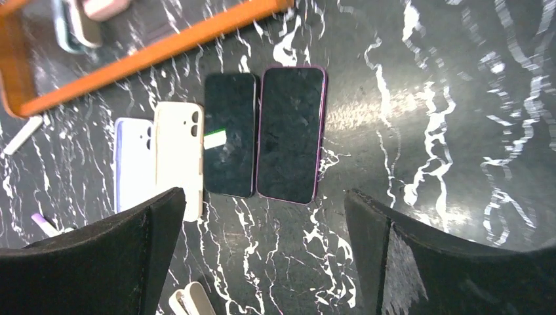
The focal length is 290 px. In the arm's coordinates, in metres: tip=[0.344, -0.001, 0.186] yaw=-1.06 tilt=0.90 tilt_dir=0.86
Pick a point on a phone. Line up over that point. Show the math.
Phone: at (294, 85)
Where the gripper would land: (331, 170)
Offset right in the picture ≈ -0.039 m
Offset up in the picture ≈ 0.092 m
Picture right, in the arm's axes = (cos(yaw), sin(yaw)) = (cos(-1.06), sin(-1.06)) = (0.489, -0.872)
Picture up, in the arm's axes = (-sin(yaw), cos(yaw)) = (0.872, 0.489)
Move = offset right * picture right + offset up * picture up = -0.039 * (0.489, -0.872) + 0.092 * (0.872, 0.489) = (0.061, 0.079) m
New position = tip + move = (0.344, -0.001) + (0.061, 0.079) = (0.405, 0.078) m
Distance to move = sqrt(0.061^2 + 0.079^2) = 0.100 m
Lined up before the move (within 0.02 m)? 0.100 >= 0.02, so no
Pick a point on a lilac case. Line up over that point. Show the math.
Lilac case: at (315, 67)
Where the gripper would land: (331, 170)
Offset right in the picture ≈ -0.015 m
Offset up in the picture ≈ 0.108 m
Picture right, in the arm's axes = (cos(yaw), sin(yaw)) = (cos(-1.06), sin(-1.06)) = (0.489, -0.872)
Picture up, in the arm's axes = (-sin(yaw), cos(yaw)) = (0.872, 0.489)
Move = offset right * picture right + offset up * picture up = -0.015 * (0.489, -0.872) + 0.108 * (0.872, 0.489) = (0.087, 0.066) m
New position = tip + move = (0.344, -0.001) + (0.087, 0.066) = (0.431, 0.065) m
Distance to move = sqrt(0.087^2 + 0.066^2) = 0.109 m
Lined up before the move (within 0.02 m)? 0.109 >= 0.02, so no
